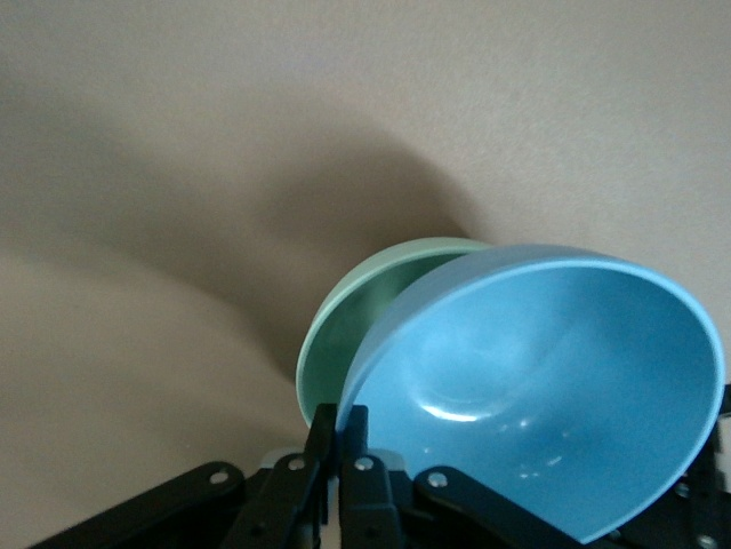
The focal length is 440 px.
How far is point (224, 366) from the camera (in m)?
0.250
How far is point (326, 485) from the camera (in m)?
0.129
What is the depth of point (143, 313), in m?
0.231
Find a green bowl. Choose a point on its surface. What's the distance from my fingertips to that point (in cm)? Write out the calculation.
Where the fingertips would meet: pixel (341, 447), depth ≈ 16.4 cm
Green bowl: pixel (321, 378), depth ≈ 20.4 cm
Forward = object depth - fingertip depth = 20.4 - 16.4 = 4.0 cm
Right of the fingertips ≈ -1.2 cm
Down from the fingertips ≈ -1.7 cm
Total distance = √(forward² + right² + down²) = √(4.0² + (-1.2)² + (-1.7)²) = 4.5 cm
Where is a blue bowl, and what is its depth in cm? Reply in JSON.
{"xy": [556, 372], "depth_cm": 19.0}
